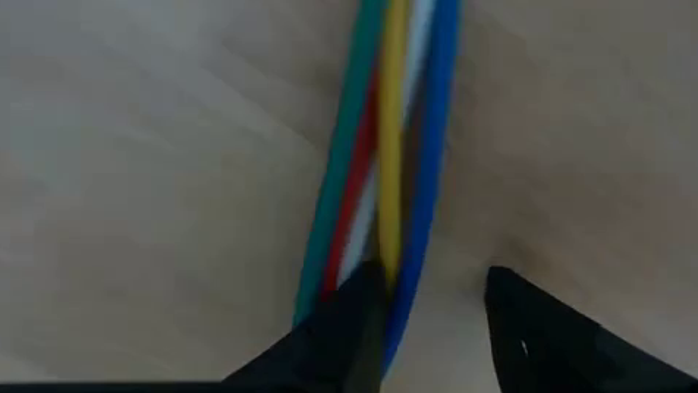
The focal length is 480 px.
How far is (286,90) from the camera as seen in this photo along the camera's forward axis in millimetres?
105

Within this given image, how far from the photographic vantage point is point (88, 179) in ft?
0.376

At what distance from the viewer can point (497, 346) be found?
9.4 cm

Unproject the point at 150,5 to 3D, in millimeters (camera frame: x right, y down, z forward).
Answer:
(-41, -40, 104)

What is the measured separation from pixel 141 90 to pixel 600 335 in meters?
0.102

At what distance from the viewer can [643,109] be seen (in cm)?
10.0

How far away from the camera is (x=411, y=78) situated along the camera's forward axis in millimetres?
96

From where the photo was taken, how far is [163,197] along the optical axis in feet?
0.373

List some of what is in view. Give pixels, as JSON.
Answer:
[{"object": "cables", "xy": [390, 142]}]

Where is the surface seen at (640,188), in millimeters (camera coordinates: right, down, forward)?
(67, -2, 104)

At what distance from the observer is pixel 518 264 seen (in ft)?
0.359

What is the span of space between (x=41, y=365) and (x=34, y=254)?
0.030 metres

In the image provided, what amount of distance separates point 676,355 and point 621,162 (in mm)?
53

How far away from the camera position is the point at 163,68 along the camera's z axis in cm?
10.6
